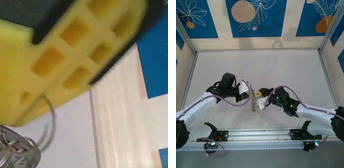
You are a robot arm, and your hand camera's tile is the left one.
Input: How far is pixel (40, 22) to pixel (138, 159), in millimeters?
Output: 614 mm
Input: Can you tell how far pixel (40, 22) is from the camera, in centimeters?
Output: 7.7 cm
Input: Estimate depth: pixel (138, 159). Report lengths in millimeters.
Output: 650 mm
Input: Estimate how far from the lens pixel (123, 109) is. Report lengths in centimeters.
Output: 72.1 cm
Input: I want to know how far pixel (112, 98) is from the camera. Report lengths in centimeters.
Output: 74.9 cm
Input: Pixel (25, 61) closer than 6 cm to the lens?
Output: No
